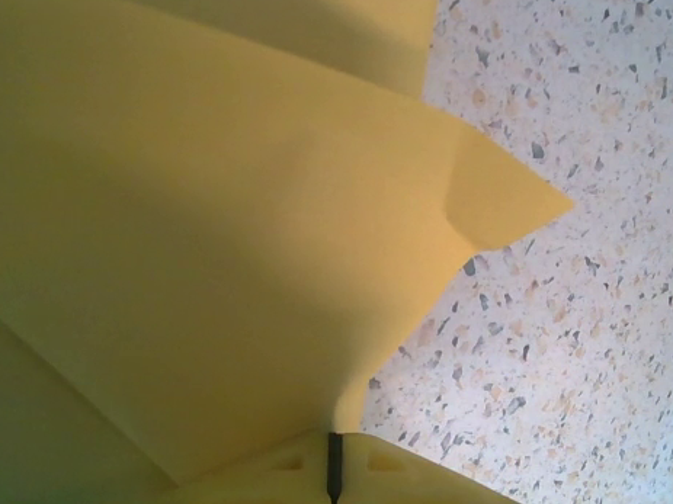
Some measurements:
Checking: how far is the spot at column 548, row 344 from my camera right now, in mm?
around 125 mm
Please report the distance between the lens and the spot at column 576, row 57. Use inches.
around 4.3 in
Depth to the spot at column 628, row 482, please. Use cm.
around 16.2 cm
